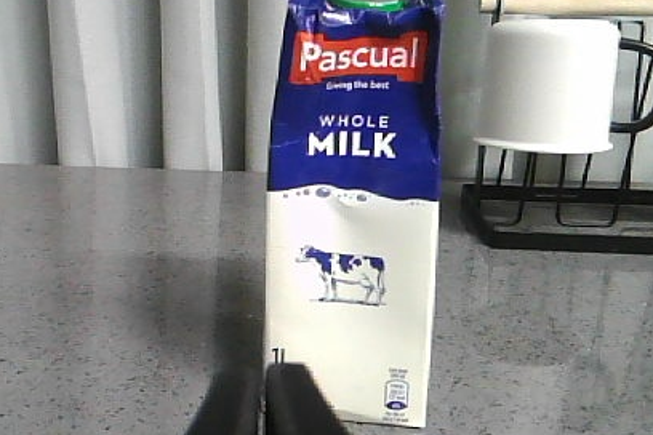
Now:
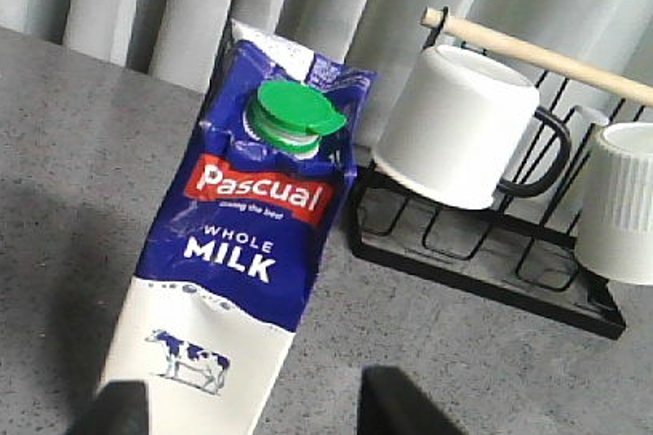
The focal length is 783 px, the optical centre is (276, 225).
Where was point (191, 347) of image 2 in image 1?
[341, 258]
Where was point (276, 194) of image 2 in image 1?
[375, 62]
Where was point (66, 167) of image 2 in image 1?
[190, 237]
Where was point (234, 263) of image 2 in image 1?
[357, 150]
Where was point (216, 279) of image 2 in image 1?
[346, 172]
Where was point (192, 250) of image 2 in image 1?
[315, 147]
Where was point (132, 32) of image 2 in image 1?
[222, 140]
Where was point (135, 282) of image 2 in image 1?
[269, 198]
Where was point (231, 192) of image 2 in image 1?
[333, 68]
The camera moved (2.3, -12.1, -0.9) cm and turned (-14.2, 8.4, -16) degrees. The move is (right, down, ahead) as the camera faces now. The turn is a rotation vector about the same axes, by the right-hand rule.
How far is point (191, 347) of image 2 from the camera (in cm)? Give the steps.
In image 1: (341, 258)
Lens distortion: small
Corrected for the turn = (341, 258) rotated by (14.2, -8.4, 16) degrees = (243, 65)
Shift in y = 65 − 347 = -282 px
Pixels from centre = 65 − 225 = -160 px
Depth = (focal length × move down − pixels from centre × move ahead) / shift = (783 × (-12.1) − (-160) × (-0.9)) / (-282) = (-9474.3 − 144) / (-282) = -9618.3 / (-282) = 34.1 cm
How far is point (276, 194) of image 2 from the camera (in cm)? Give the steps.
In image 1: (375, 62)
Lens distortion: small
Corrected for the turn = (375, 62) rotated by (14.2, -8.4, 16) degrees = (336, -129)
Shift in y = -129 − 194 = -323 px
Pixels from centre = -129 − 225 = -354 px
Depth = (focal length × move down − pixels from centre × move ahead) / shift = (783 × (-12.1) − (-354) × (-0.9)) / (-323) = (-9474.3 − 318.6) / (-323) = -9792.9 / (-323) = 30.3 cm
